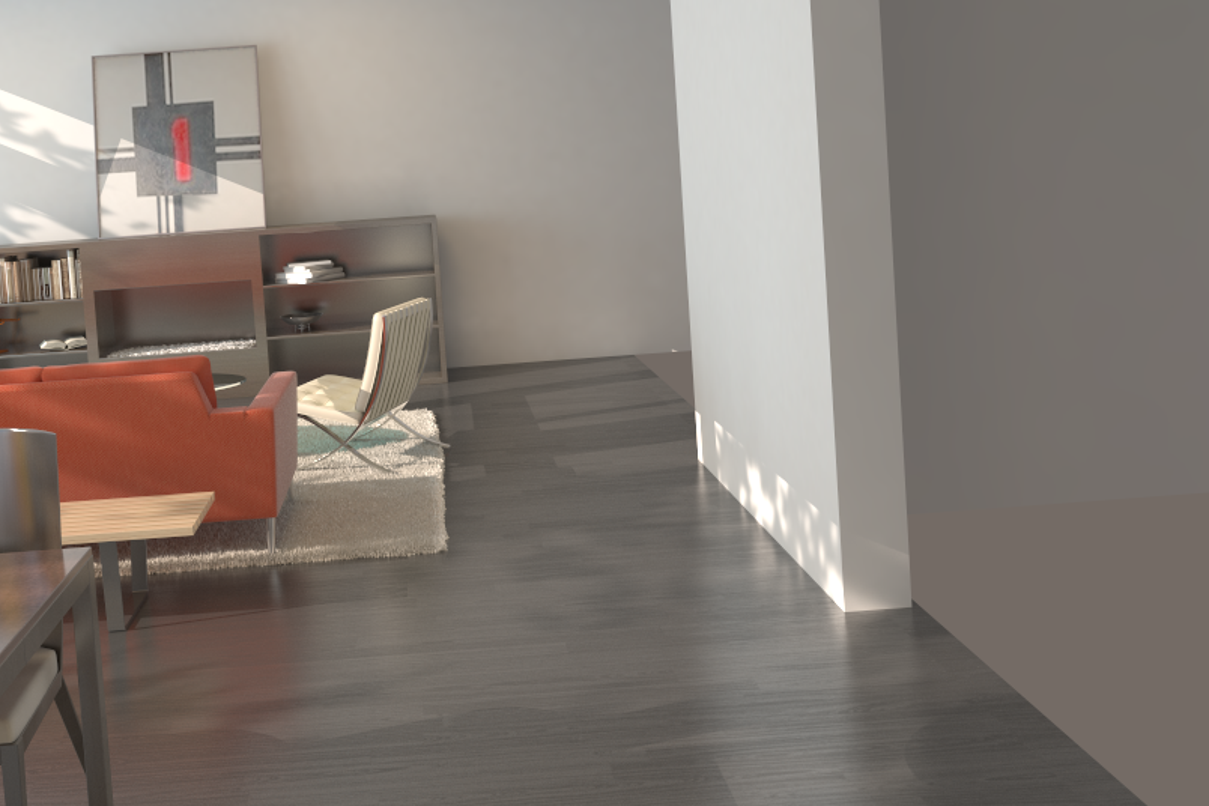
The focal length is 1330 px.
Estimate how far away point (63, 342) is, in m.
9.467
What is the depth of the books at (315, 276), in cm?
950.4
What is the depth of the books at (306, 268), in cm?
950.1
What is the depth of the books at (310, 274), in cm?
950.3
